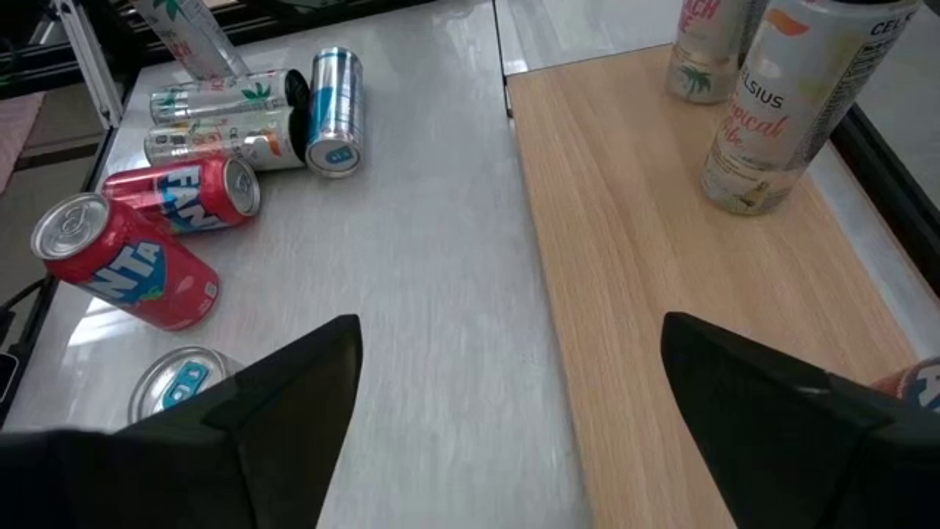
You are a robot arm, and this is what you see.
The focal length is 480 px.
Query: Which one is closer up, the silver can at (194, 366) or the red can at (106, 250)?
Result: The silver can.
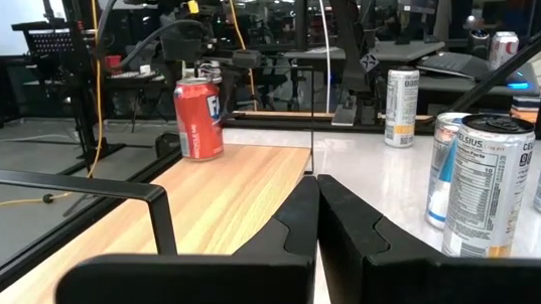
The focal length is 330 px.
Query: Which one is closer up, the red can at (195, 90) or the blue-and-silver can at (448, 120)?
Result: The blue-and-silver can.
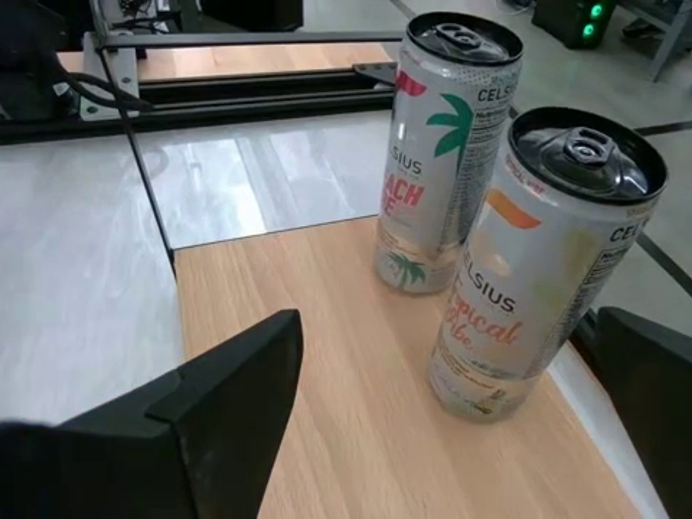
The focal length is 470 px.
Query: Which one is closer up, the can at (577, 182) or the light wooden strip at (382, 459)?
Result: The can.
